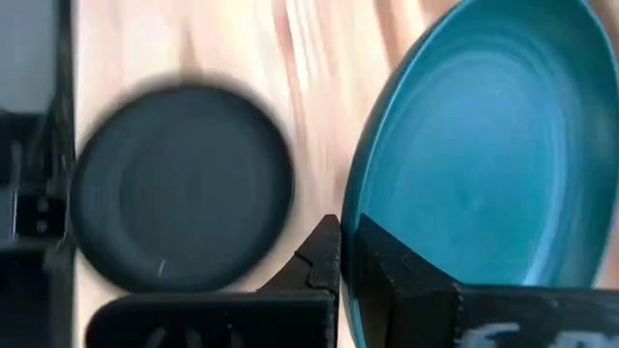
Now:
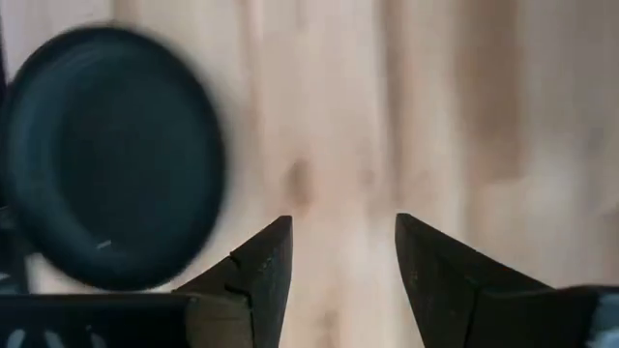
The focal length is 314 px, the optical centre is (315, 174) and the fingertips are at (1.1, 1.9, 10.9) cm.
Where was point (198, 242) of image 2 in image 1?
[262, 252]
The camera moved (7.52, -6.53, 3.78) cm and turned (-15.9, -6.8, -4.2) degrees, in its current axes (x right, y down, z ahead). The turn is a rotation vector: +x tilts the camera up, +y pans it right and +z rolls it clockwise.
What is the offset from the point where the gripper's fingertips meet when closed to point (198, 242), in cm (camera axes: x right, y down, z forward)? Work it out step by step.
In image 1: (262, 252)
Lens distortion: small
Without the rotation = (262, 252) rotated by (15.9, 6.8, 4.2) degrees = (299, 160)
Shift in x = 299 − 198 = 101 px
Pixels from centre = 299 − 315 = -16 px
Depth = (focal length × move right − pixels from centre × move ahead) ÷ shift = (314 × 7.52 − (-16) × 3.78) ÷ 101 = (2361.28 − (-60.48)) ÷ 101 = 2421.76 ÷ 101 = 24.0 cm
Right of the camera = (x − centre x) × depth ÷ focal length = (198 − 315) × 24.0 ÷ 314 = -8.9 cm
Down from the camera = (y − centre y) × depth ÷ focal length = (242 − 174) × 24.0 ÷ 314 = 5.2 cm
Offset = (right, down, depth) − fingertips = (-8.9, 5.2, 24.0) − (1.1, 1.9, 10.9) = (-10.0, 3.3, 13.1) cm
If I closed now, would that point be between the fingertips? no
